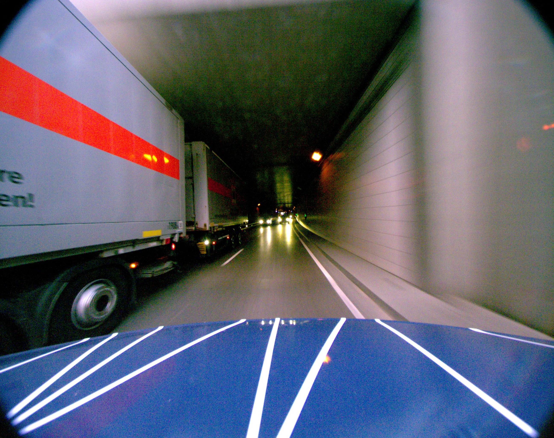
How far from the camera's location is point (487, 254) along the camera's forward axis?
87.5 inches

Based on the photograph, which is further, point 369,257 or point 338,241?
point 338,241

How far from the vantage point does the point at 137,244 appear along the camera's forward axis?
309 cm

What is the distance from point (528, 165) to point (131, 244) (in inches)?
186

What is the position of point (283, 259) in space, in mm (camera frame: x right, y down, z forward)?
(200, 1465, 7463)

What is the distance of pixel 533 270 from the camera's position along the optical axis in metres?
1.77

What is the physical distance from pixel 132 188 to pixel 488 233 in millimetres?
4736

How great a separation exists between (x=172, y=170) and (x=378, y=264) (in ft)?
17.4

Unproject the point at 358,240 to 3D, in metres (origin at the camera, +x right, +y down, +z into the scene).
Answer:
(2.49, 0.59, 6.00)

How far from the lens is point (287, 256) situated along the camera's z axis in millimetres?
8059

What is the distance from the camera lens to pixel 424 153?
9.94 ft

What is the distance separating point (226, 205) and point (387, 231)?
6.11m

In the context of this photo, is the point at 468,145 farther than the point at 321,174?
No

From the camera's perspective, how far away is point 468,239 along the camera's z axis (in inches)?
95.5

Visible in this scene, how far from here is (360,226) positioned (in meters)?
5.82

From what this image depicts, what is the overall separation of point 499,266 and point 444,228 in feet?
2.61

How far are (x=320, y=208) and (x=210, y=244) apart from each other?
7.14m

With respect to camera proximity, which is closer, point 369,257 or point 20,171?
point 20,171

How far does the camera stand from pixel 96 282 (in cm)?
252

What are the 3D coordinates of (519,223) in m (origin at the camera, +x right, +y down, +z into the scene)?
(2.33, 0.02, 1.87)

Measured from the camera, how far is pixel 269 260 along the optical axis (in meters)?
7.51

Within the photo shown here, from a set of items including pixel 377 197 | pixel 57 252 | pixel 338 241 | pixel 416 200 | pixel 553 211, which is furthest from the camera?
pixel 338 241

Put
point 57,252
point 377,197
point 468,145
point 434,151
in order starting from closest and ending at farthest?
point 57,252, point 468,145, point 434,151, point 377,197
